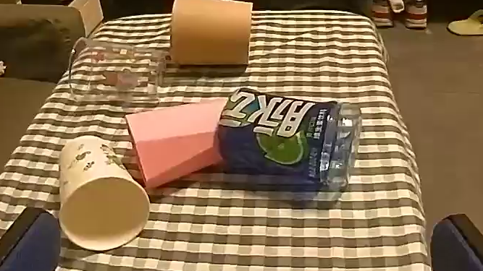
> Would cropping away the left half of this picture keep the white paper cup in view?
No
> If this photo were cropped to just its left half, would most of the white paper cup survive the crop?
Yes
